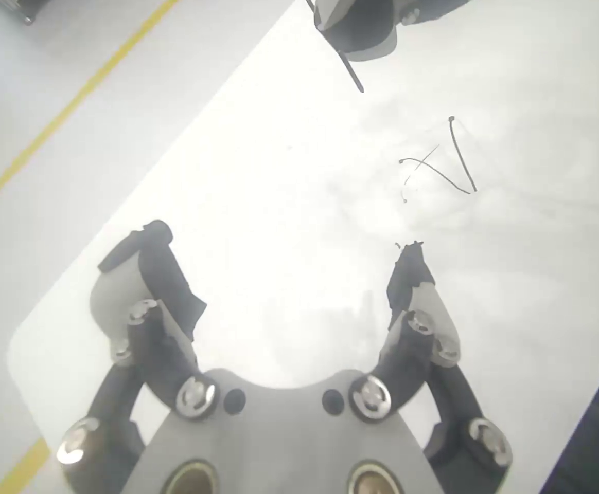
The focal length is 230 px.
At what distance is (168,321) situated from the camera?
0.081 metres

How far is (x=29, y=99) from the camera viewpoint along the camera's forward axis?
58.97 inches

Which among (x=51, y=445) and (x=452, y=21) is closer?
(x=51, y=445)

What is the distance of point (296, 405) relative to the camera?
5.9 centimetres

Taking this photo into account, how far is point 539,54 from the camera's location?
1.017 feet

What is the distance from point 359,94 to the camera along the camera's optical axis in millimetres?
340

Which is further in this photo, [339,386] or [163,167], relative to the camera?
[163,167]

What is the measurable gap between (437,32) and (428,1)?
1.011 ft

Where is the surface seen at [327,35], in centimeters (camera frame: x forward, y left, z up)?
(13.5, -1.6, 12.8)

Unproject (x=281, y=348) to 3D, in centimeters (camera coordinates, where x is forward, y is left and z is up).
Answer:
(27.9, 2.3, -12.1)

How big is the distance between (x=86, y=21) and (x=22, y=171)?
1.248 meters

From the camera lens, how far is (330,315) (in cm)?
27.9

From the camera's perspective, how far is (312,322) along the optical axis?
0.918 feet

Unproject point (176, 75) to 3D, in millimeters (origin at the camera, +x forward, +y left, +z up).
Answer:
(1331, 755, 1051)

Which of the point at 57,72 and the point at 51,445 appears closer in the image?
the point at 51,445

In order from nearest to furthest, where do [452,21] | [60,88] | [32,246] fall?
[452,21], [32,246], [60,88]

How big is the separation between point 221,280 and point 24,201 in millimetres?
1902

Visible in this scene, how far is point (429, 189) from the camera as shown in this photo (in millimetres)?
294

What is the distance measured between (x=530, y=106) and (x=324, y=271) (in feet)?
1.084

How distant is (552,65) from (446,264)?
0.300m

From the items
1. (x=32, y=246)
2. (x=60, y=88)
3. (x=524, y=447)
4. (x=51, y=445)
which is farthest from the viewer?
(x=60, y=88)

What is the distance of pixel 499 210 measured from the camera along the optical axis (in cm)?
27.6

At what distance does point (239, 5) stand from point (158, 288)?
202.6 centimetres
